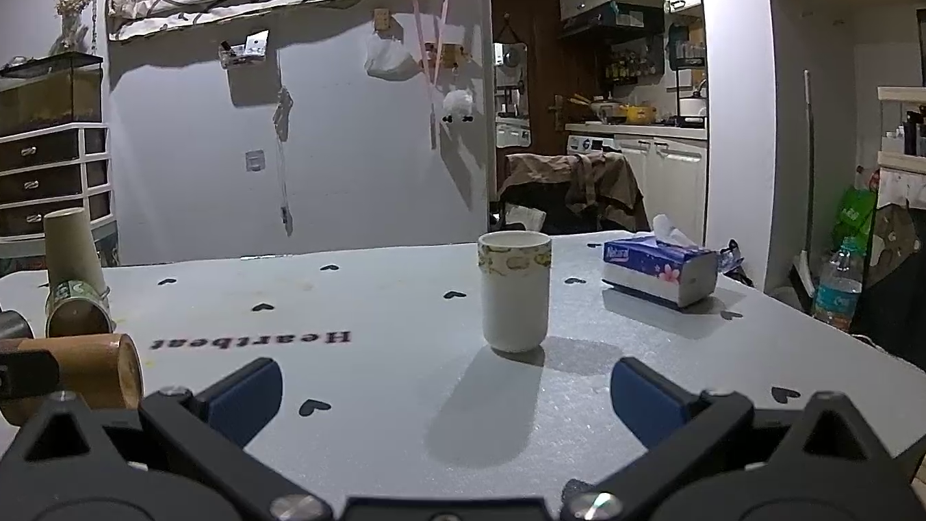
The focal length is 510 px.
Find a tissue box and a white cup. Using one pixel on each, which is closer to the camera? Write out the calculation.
Tissue box: pixel (658, 271), depth ≈ 53.8 cm
White cup: pixel (515, 291), depth ≈ 43.5 cm
Depths: 43.5 < 53.8
Answer: white cup
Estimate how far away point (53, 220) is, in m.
0.456
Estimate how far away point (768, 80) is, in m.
1.536
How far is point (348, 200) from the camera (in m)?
1.437
